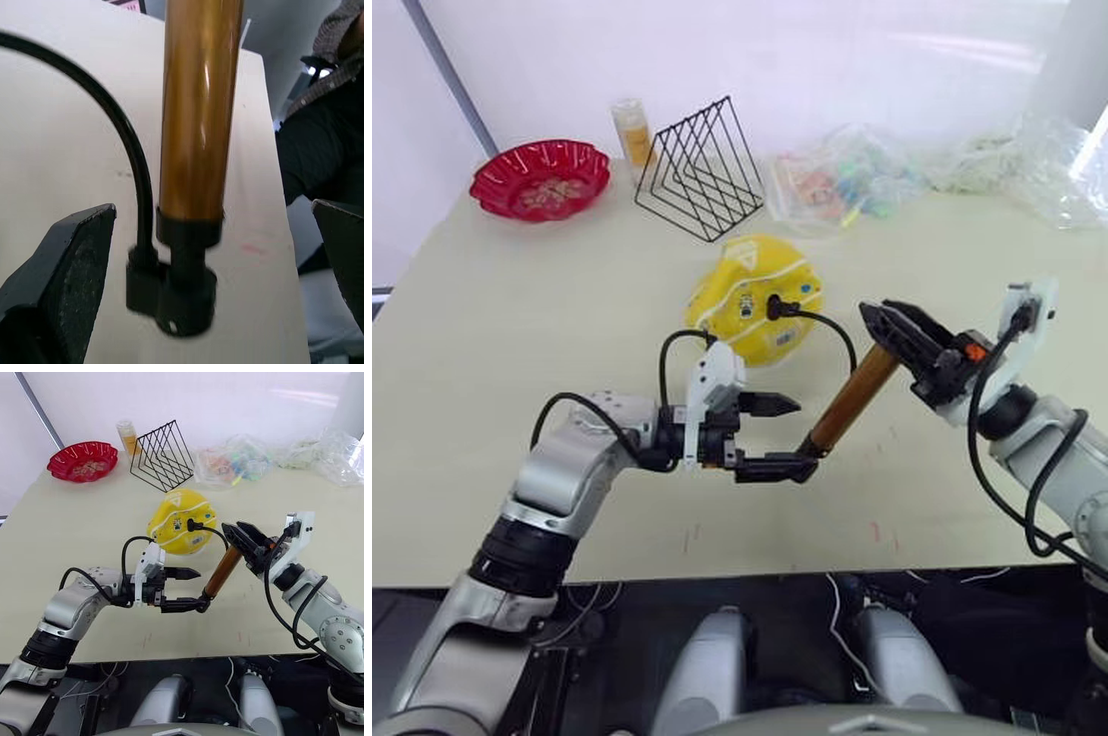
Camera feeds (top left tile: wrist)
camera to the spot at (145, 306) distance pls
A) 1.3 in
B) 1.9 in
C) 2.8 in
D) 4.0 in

D

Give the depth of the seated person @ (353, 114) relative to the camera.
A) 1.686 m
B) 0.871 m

B

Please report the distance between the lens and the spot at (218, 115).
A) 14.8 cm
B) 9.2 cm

B

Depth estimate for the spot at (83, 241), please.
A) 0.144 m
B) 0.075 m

B

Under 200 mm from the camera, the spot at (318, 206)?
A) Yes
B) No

A

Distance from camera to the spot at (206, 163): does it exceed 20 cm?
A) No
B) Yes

A

